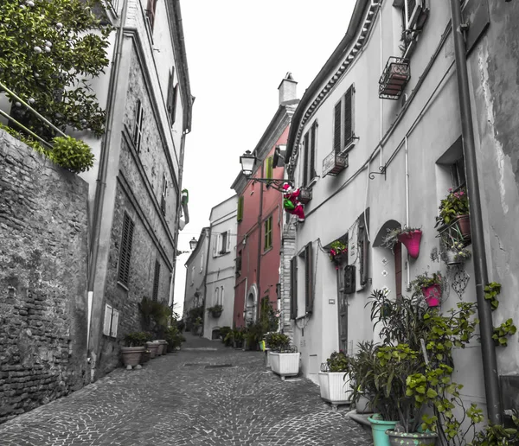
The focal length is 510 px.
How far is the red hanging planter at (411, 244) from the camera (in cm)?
575.8
